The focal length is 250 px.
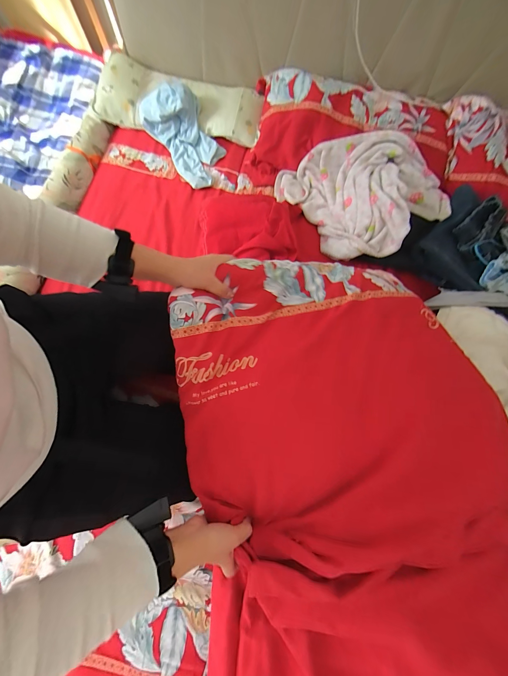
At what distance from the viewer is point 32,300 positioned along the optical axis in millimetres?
445

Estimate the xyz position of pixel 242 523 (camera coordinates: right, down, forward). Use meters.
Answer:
(-0.019, 0.304, 0.402)

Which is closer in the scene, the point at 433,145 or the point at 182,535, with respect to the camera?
the point at 182,535

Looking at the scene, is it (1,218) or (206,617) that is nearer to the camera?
(1,218)

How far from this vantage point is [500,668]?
0.353m

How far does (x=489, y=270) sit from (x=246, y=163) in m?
0.766

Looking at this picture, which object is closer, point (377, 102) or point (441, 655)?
point (441, 655)

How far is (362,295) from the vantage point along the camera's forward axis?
1.734 ft

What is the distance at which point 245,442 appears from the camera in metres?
0.395

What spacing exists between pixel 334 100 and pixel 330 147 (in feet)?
0.404

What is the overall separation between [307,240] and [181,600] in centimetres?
94.1

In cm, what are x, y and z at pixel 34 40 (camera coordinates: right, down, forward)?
(-84.2, -114.3, 94.6)

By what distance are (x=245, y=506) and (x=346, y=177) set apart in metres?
0.881

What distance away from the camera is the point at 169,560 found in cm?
31.9

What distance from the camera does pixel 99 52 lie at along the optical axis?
0.991m

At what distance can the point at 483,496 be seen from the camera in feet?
1.283

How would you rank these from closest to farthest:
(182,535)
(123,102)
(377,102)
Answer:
(182,535)
(377,102)
(123,102)

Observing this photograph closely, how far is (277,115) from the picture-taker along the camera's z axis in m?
0.728

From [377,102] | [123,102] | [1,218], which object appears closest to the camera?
[1,218]

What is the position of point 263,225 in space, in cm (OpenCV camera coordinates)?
(2.5, -30.5, 67.1)

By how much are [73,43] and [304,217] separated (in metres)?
1.178

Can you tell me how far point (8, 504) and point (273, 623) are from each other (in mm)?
438

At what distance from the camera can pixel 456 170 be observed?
2.381 ft
